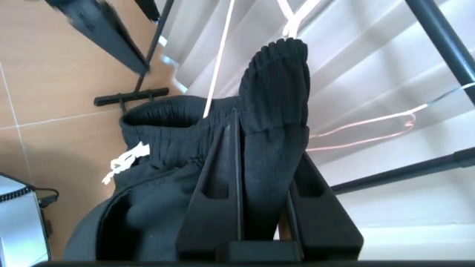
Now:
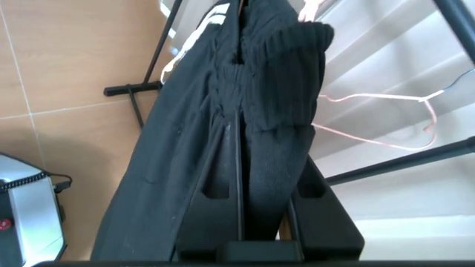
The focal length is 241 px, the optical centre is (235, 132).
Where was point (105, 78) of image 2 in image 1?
[95, 88]
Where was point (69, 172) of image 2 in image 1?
[56, 185]
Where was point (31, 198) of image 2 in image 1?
[15, 214]
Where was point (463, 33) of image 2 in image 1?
[446, 44]
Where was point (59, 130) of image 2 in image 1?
[47, 142]
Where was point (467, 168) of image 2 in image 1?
[459, 177]
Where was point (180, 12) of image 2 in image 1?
[171, 20]
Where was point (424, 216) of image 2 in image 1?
[418, 226]
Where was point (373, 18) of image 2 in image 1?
[361, 27]
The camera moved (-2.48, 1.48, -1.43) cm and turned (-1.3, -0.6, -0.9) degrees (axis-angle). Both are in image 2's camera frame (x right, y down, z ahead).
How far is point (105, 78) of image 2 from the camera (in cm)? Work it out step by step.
Match in image 1: (95, 88)
Lens distortion: small
Without the rotation = (95, 88) rotated by (1.3, 0.6, 0.9) degrees = (98, 80)
Shift in x = 98 - 105 = -7 px, too small to triangulate
Estimated depth ~ 119.9 cm
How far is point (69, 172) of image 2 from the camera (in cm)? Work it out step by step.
Match in image 1: (56, 185)
Lens distortion: small
Without the rotation = (56, 185) rotated by (1.3, 0.6, 0.9) degrees = (60, 176)
Shift in x = 60 - 69 = -9 px, too small to triangulate
Estimated depth ~ 100.0 cm
